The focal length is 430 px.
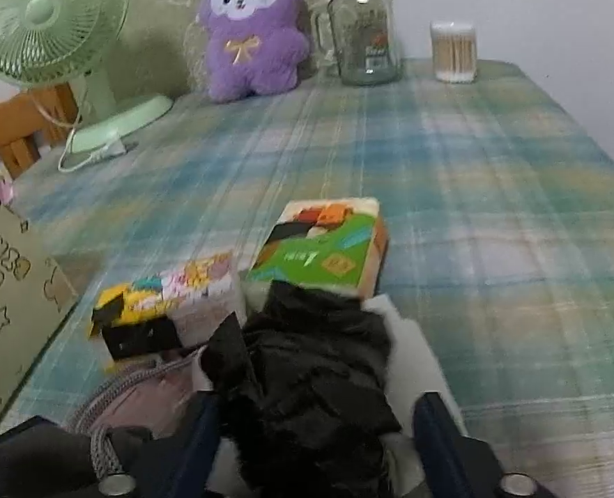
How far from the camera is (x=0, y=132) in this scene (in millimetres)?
685

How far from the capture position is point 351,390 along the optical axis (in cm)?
9.5

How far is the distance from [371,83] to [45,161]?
47.3 cm

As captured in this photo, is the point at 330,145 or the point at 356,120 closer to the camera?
the point at 330,145

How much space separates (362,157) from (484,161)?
0.09 m

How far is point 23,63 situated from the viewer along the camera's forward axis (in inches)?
16.13

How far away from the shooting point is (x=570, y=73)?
20.74 inches

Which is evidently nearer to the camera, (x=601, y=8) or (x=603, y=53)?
(x=601, y=8)

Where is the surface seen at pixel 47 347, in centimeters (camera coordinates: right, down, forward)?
(-15.3, 5.4, 21.5)

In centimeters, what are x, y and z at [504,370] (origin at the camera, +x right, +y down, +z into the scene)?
(7.9, 4.7, 15.3)

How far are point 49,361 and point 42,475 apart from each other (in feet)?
0.45

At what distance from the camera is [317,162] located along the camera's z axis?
1.091 feet

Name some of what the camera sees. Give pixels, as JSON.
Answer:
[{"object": "white sheet", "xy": [417, 363]}]

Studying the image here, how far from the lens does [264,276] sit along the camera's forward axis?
0.19 m

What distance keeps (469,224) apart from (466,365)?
0.10 metres

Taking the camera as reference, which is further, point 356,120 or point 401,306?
point 356,120

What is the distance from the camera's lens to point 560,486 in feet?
0.36

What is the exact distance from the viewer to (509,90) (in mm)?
425
